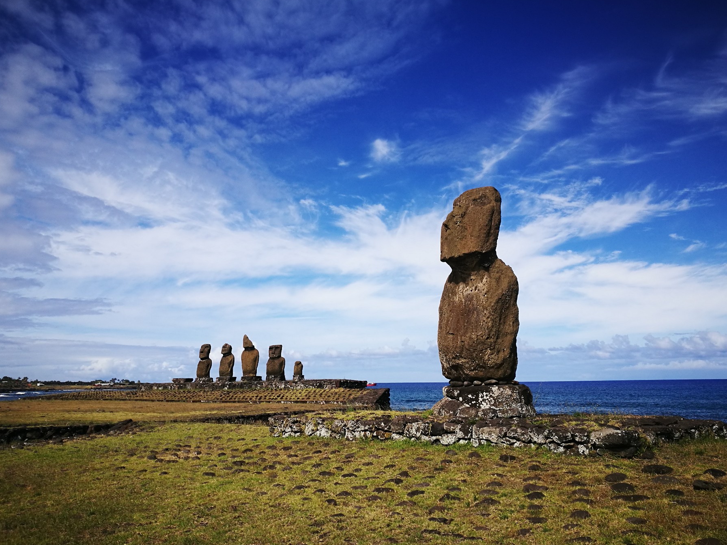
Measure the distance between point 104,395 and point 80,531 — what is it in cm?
4314

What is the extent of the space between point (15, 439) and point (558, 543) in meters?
19.0

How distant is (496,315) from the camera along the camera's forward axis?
12.9 meters

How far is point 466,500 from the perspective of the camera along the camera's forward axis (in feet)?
27.0

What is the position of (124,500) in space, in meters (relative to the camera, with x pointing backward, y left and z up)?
(-9.13, 4.67, -4.46)

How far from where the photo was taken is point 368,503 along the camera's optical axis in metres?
8.44

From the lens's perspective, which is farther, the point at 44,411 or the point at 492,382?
the point at 44,411

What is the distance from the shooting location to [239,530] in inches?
290

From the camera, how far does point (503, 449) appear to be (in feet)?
35.6

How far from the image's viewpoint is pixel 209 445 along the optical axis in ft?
47.5

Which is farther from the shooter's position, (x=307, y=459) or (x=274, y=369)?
(x=274, y=369)

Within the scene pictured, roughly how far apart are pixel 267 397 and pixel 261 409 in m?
6.81

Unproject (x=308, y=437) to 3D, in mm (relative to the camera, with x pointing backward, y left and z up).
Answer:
(-14434, 1676, -5051)

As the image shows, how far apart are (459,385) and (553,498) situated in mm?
5629

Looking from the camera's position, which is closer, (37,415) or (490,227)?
(490,227)

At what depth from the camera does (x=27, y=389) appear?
248ft

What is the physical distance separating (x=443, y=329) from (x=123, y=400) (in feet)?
117

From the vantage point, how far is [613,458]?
963 cm

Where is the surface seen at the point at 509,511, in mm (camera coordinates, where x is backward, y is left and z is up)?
(-7558, -2310, -3790)

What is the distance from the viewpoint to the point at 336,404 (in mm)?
29967

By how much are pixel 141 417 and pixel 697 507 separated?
23.6 meters

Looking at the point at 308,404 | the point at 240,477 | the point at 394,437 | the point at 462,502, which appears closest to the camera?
the point at 462,502

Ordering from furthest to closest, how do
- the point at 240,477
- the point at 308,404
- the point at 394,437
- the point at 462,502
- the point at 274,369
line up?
1. the point at 274,369
2. the point at 308,404
3. the point at 394,437
4. the point at 240,477
5. the point at 462,502
